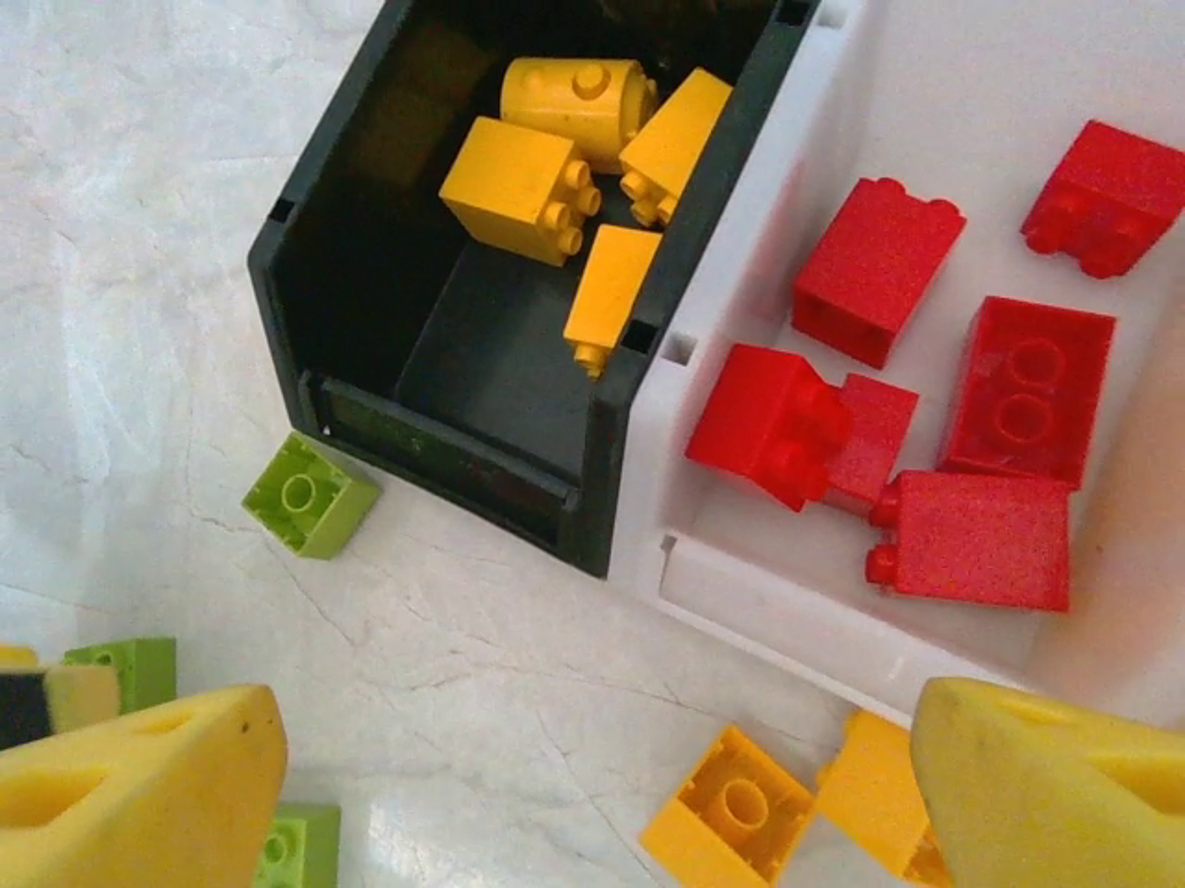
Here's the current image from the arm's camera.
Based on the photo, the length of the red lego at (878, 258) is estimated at 4.6 cm.
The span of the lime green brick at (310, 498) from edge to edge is 3.7 cm.
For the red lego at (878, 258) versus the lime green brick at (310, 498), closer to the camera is the red lego.
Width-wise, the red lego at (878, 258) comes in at 3.1 cm.
